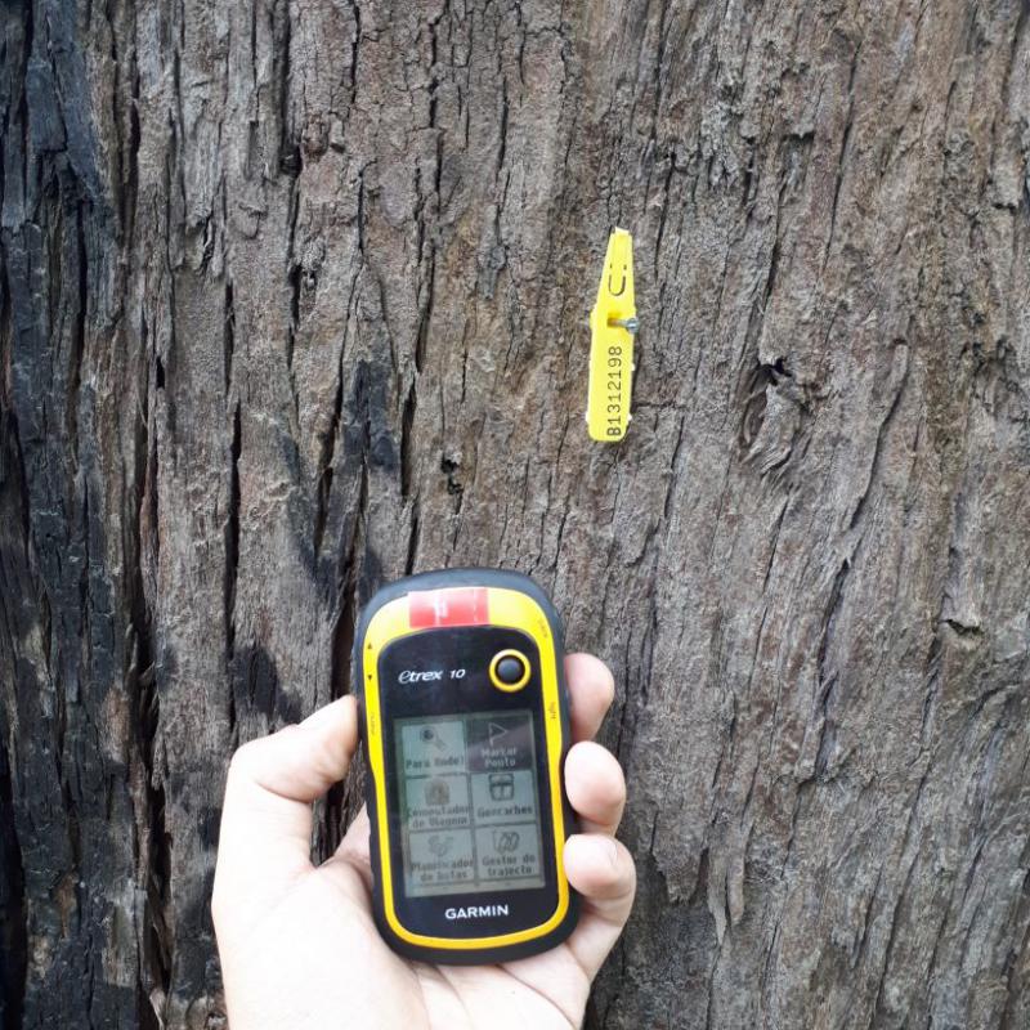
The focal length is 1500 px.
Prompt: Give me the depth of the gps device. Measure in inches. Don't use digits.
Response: sixteen inches

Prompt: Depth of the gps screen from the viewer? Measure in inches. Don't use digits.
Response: sixteen inches

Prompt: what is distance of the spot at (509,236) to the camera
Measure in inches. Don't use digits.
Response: sixteen inches

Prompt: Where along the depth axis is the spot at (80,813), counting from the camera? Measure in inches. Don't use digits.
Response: seventeen inches

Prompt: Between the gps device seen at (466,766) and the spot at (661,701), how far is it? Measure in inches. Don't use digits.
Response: two inches

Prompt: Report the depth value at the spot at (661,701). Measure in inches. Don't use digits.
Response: seventeen inches

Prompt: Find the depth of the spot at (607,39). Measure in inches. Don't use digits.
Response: fifteen inches

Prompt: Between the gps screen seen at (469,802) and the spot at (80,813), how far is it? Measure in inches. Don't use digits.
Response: five inches

